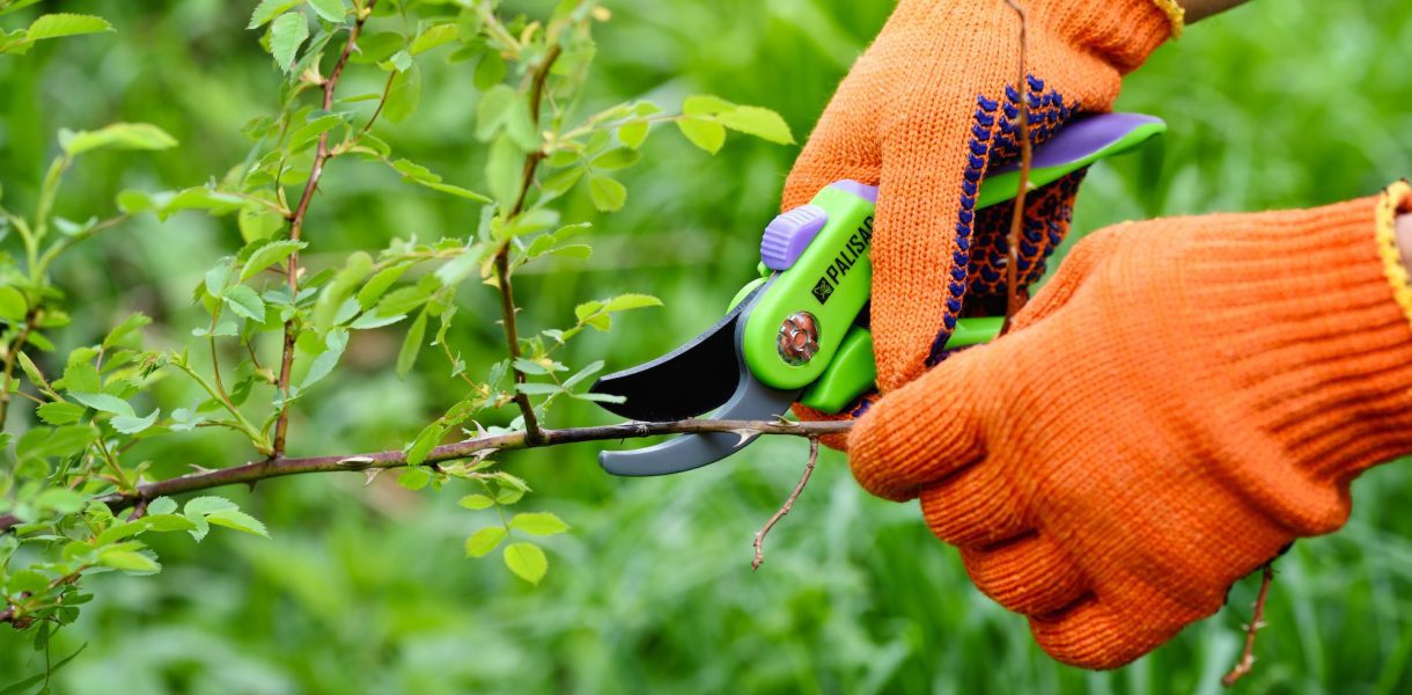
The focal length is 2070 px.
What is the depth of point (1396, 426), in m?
0.612
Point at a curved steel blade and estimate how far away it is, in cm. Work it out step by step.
Pixel: (711, 443)
Edge pixels: (616, 475), (763, 383)
Size in pixels = √((763 − 616)² + (475 − 383)²) = 173 px
Real size ≈ 5.4 cm
Depth = focal length × real size / size in pixels = 2070 × 5.4 / 173 = 64.6 cm
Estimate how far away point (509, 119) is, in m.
0.505
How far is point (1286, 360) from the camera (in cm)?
60.5
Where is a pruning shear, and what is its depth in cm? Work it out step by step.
Pixel: (813, 313)
Edge pixels: (601, 456), (1130, 114)
Size in pixels = √((1130 − 601)² + (456 − 114)²) = 630 px
Real size ≈ 20.2 cm
Depth = focal length × real size / size in pixels = 2070 × 20.2 / 630 = 66.4 cm
